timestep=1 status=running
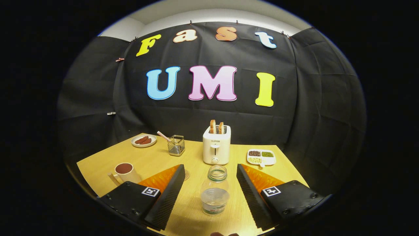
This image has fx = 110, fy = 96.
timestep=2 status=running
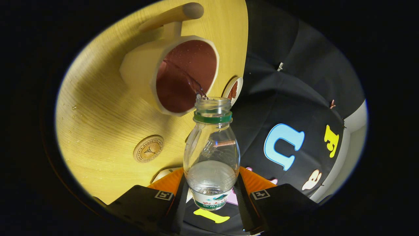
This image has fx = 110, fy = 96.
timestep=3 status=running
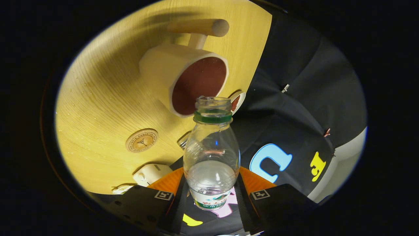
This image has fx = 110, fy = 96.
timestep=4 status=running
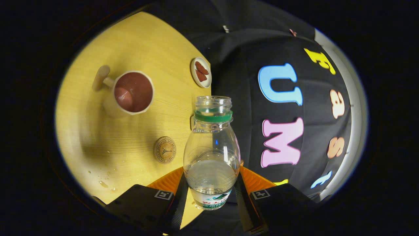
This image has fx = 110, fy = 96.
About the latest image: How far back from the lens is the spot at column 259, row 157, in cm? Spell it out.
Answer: Sixty-two centimetres.
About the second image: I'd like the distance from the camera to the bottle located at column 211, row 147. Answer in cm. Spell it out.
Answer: Nine centimetres.
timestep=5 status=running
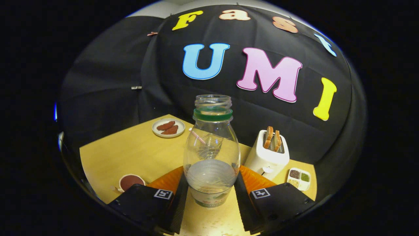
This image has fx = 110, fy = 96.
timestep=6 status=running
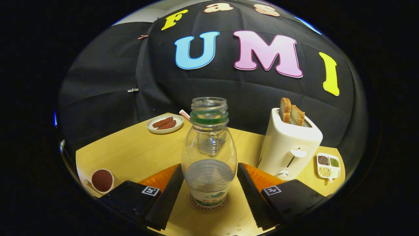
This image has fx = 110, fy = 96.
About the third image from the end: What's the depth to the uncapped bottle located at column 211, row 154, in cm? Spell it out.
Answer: Nine centimetres.
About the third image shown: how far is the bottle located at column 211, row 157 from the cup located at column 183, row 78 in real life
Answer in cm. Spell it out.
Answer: Thirteen centimetres.
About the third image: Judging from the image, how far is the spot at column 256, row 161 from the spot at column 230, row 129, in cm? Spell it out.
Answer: Sixty-five centimetres.
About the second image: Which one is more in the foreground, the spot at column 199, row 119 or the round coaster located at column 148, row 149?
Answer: The spot at column 199, row 119.
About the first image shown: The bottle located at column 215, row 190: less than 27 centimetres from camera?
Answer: Yep.
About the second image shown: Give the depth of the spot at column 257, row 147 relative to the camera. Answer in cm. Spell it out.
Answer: Sixty-one centimetres.
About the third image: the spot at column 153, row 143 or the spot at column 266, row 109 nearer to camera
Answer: The spot at column 153, row 143.
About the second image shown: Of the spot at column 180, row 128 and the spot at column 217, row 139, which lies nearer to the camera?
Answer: The spot at column 217, row 139.
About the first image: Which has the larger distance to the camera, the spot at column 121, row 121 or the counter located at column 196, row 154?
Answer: The spot at column 121, row 121.
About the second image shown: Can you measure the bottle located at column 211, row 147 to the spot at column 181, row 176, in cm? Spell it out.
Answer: Six centimetres.
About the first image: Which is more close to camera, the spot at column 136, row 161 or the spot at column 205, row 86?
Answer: The spot at column 136, row 161.
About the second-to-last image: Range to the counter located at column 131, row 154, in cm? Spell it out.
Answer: Thirty-seven centimetres.
